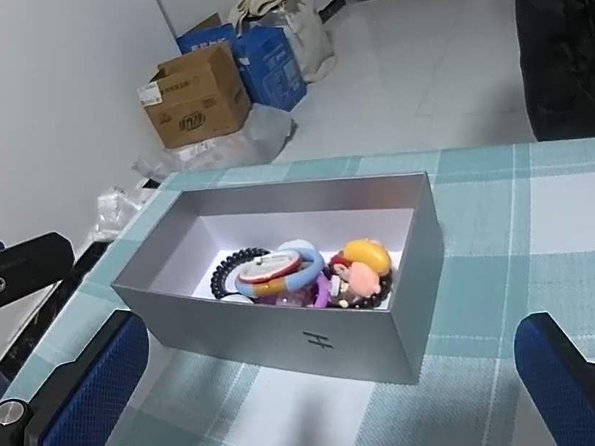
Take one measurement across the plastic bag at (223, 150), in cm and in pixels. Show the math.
Physical span ≈ 45.2 cm
Endpoints: (155, 181), (292, 119)
Apparent span = √((292 − 155)² + (181 − 119)²) = 150 px
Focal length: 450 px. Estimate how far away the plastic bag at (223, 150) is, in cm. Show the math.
Distance = focal length × physical span / apparent span = 450 × 45.2 / 150 = 135.6 cm
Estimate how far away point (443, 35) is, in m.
1.712
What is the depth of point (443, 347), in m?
0.220
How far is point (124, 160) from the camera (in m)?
1.224
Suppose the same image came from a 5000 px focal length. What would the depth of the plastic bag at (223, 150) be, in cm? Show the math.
Distance = focal length × physical span / apparent span = 5000 × 45.2 / 150 = 1506.7 cm
